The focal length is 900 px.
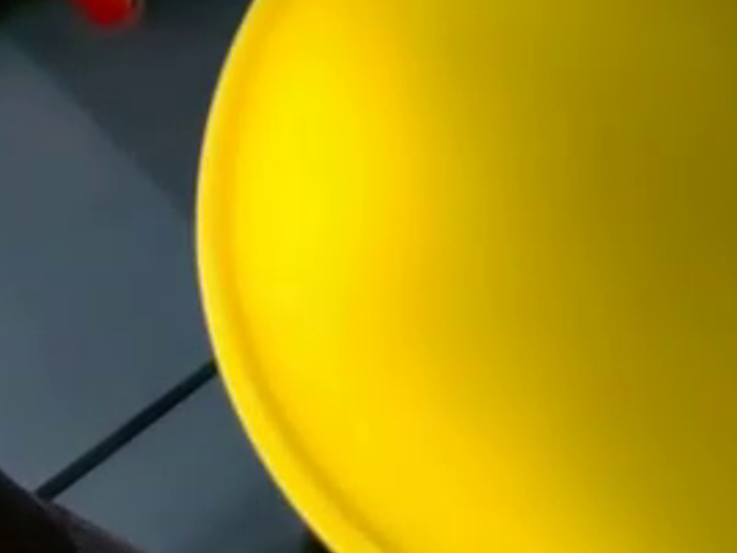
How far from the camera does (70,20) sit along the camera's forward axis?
1.407 ft

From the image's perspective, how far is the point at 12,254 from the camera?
0.365 meters

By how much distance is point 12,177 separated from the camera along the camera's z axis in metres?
0.385

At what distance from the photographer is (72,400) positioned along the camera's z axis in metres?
0.329

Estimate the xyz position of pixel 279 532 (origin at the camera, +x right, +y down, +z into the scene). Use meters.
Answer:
(-0.027, 0.082, 0.292)

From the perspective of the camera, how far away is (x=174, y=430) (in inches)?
12.51

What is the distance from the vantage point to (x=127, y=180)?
0.379 m

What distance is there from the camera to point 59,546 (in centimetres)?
14.4

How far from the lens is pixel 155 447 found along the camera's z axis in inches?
12.42

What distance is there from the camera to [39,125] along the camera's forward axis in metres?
0.399

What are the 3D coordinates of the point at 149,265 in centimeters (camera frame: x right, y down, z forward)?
(-7.7, -0.2, 35.6)

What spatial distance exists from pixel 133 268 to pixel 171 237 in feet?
0.058

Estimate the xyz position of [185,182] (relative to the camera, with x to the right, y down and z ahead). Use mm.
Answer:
(-68, -34, 375)
